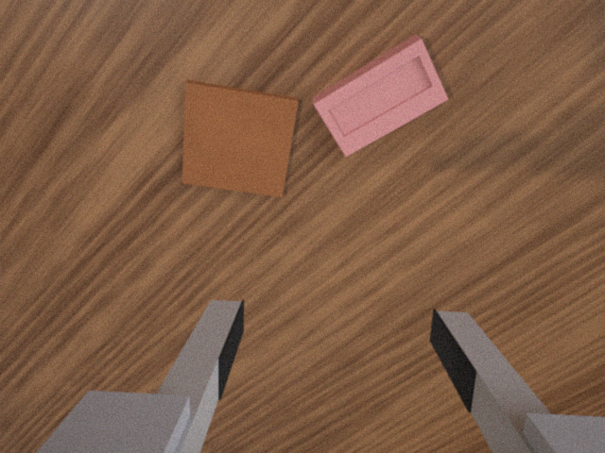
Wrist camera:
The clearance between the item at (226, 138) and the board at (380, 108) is 0.012 meters.
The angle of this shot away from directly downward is 33 degrees.
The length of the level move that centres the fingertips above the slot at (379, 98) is 0.054 meters.
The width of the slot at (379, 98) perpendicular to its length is 0.027 meters.
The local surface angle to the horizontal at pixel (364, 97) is 0 degrees.
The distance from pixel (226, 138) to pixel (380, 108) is 0.132 meters.
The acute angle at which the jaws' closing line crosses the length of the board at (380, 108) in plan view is 33 degrees.
